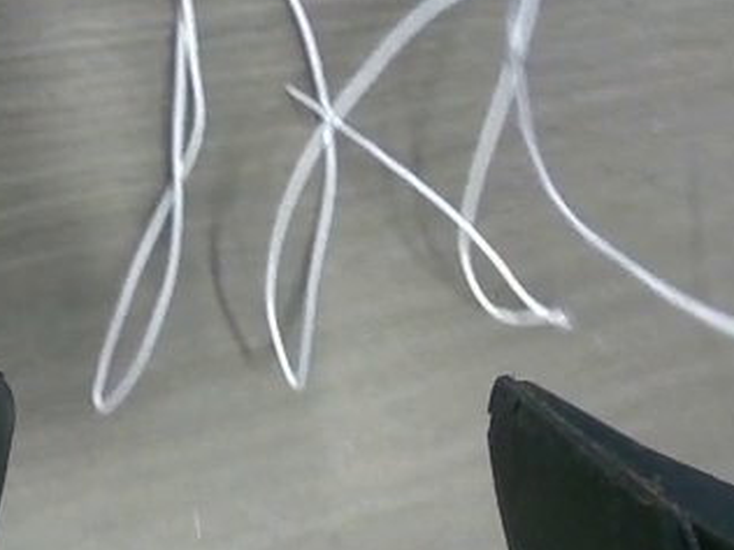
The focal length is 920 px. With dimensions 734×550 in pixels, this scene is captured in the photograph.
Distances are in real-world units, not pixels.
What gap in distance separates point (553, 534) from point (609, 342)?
15.0 cm

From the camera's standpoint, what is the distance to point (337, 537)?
0.23 meters

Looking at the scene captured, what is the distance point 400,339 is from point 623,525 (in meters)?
0.14

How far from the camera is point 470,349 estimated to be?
245 mm

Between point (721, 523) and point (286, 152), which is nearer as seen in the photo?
point (721, 523)

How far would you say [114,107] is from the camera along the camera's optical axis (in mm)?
198

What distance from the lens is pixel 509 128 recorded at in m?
0.24

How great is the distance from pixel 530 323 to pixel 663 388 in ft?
0.17

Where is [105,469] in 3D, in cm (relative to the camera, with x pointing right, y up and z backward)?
(-6.1, -4.6, -20.7)

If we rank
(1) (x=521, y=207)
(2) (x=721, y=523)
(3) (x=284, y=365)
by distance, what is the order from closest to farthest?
(2) (x=721, y=523) < (3) (x=284, y=365) < (1) (x=521, y=207)

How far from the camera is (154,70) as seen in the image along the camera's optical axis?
0.659 feet

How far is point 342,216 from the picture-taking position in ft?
0.74

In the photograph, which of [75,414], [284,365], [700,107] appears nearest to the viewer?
[75,414]

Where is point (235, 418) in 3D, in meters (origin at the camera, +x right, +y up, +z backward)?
(-0.032, -0.035, -0.219)

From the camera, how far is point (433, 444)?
243 millimetres

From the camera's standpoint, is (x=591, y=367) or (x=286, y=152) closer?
(x=286, y=152)

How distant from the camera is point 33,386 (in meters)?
0.20

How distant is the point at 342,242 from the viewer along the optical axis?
225mm

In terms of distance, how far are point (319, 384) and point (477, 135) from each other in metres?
0.07

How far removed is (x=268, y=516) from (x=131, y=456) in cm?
3.9

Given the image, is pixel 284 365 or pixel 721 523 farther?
pixel 284 365

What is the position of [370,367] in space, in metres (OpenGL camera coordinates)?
(0.001, -0.024, -0.233)

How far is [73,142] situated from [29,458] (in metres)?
0.07
